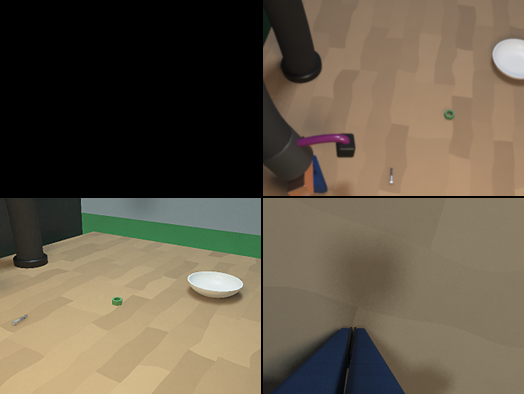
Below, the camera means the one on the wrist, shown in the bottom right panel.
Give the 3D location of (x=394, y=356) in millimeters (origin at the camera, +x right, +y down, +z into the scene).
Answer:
(0, 36, 143)

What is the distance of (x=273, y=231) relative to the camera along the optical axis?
11.4 cm

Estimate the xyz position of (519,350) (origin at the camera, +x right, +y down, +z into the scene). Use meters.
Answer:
(0.083, 0.036, 0.164)

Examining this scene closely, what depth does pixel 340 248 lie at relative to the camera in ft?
0.406

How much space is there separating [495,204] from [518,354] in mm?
96

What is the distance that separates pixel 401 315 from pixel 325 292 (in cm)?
4.4

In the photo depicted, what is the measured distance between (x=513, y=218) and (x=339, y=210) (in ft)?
0.327

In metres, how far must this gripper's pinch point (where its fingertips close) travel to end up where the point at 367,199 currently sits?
0.070

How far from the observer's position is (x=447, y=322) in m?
0.147

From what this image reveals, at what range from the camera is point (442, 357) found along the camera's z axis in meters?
0.151

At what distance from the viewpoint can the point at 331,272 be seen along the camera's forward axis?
125 mm

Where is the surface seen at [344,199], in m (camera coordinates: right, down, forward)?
(-0.024, -0.048, 0.120)

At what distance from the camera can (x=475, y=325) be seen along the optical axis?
15.2 cm

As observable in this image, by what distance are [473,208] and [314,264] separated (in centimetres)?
9.2

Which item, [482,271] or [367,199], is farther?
[482,271]

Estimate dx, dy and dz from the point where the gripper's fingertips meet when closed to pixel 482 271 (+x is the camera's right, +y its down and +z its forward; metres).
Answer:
(0.074, -0.035, 0.016)

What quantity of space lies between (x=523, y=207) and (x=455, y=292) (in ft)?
0.206

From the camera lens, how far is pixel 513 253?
149 millimetres

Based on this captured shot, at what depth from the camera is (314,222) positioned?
11.8cm

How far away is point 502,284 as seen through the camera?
0.151 m

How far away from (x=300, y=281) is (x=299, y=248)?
0.054 ft
